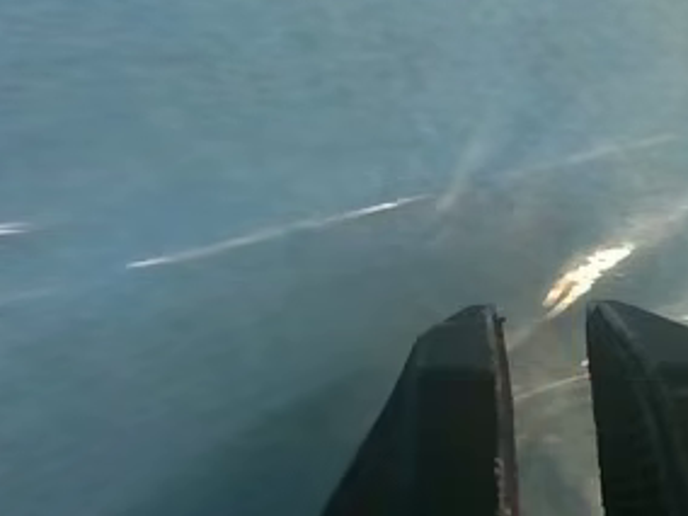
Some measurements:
Question: Compute the norm of the vector from the surface at (468, 485) to the surface at (52, 454). I need it in millimeters.
Answer: The vector from the surface at (468, 485) to the surface at (52, 454) has a length of 52 millimetres.

Question: Compute the norm of the vector from the surface at (640, 47) to the surface at (20, 170). I need it in millimeters.
Answer: The vector from the surface at (640, 47) to the surface at (20, 170) has a length of 148 millimetres.

Question: Compute the norm of the vector from the surface at (90, 364) to the surface at (270, 483). I need it in millimeters.
Answer: The vector from the surface at (90, 364) to the surface at (270, 483) has a length of 24 millimetres.

Question: The surface at (502, 408) is how far from the camera, in millimeters?
Answer: The range from the camera to the surface at (502, 408) is 77 millimetres.

Question: Please report the distance between the lens and the surface at (640, 47). I need it in millimeters.
Answer: In camera coordinates, the surface at (640, 47) has a depth of 213 millimetres.

Question: Which lies at the greater depth: the surface at (468, 485) or the surface at (52, 454)?
Answer: Depth comparison of the surface at (468, 485) and the surface at (52, 454): the farther is the surface at (52, 454).

